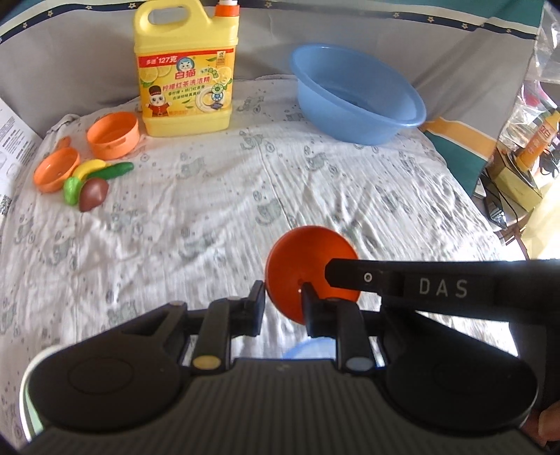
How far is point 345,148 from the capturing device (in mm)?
423

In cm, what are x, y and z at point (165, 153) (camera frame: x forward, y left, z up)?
(35.4, 17.6, 10.8)

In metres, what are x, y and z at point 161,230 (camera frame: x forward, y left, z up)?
(0.285, 0.142, -0.007)

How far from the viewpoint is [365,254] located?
31.3cm

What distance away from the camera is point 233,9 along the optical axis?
0.844 feet

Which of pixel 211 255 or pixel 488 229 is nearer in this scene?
pixel 211 255

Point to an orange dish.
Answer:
(56, 168)

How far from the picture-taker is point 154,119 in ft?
1.143

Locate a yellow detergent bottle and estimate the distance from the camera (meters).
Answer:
[186, 74], 0.303 meters

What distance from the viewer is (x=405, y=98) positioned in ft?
1.480

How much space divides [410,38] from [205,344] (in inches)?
26.08

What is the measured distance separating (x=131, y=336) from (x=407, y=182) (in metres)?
0.449

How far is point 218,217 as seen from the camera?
12.16 inches

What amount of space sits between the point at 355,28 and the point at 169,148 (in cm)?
45.1

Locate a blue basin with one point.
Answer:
[357,102]

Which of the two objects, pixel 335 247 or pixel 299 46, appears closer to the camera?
pixel 335 247

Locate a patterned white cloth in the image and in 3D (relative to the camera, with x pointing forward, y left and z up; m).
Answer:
(210,210), at (0.313, 0.089, 0.017)

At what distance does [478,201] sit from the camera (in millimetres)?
508

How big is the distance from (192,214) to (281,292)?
199 mm

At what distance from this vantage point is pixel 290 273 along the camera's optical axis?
0.152m

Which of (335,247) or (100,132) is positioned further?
(100,132)
